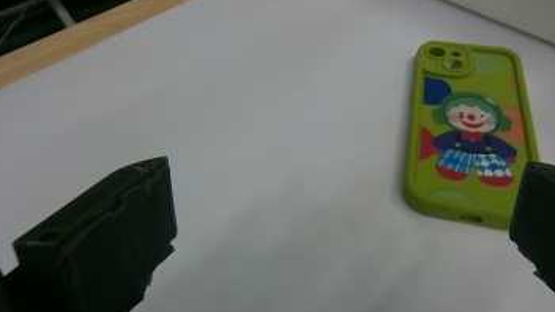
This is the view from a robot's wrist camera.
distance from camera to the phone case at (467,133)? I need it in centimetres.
21.4 cm.
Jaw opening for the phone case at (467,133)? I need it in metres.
0.076 m.
